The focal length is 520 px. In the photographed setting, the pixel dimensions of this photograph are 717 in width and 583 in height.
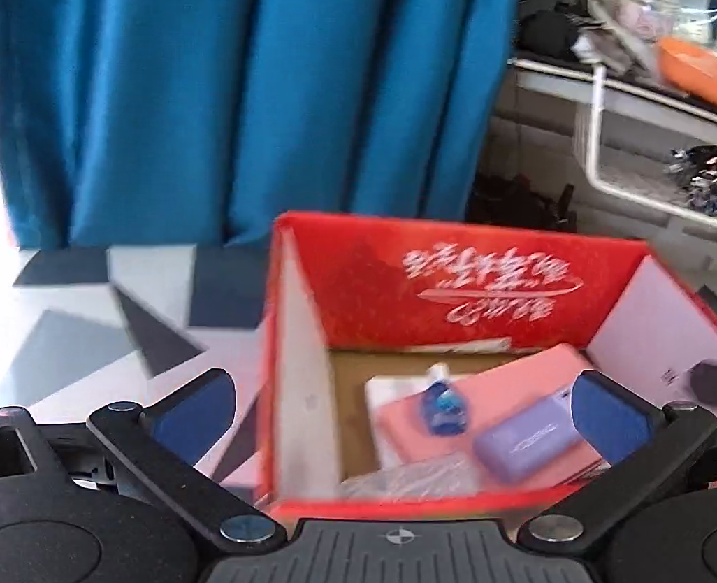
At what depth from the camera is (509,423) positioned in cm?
31.1

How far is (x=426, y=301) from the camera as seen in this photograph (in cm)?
39.9

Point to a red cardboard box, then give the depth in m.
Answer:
(460,283), 0.393 m

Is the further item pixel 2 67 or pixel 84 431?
pixel 2 67

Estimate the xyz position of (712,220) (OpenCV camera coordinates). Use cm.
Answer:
(35.4, -6.6, 43.6)

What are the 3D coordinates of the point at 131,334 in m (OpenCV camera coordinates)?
(-0.195, 0.039, 0.418)

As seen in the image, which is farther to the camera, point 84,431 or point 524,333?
point 524,333

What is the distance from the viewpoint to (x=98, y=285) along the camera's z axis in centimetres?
46.2

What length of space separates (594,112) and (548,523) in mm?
454

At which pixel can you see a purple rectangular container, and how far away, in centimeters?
(523, 440), 29.7 centimeters

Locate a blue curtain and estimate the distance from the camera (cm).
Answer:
[270, 10], 35.5 cm

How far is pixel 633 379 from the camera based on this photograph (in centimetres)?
38.3

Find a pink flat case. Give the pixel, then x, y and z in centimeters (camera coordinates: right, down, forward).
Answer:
(523, 388), at (12.0, 7.3, 36.8)

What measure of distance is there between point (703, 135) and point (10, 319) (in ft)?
2.32

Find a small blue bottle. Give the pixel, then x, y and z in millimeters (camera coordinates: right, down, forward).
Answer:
(444, 405), at (54, 74, 328)

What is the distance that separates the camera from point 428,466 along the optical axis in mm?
299

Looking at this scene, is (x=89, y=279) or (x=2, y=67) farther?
(x=89, y=279)

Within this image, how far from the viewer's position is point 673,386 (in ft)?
1.11

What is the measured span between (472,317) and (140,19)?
1.124ft

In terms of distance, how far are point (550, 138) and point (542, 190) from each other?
4.34 inches

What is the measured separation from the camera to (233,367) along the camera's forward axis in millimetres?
406

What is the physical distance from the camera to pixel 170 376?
0.39 m
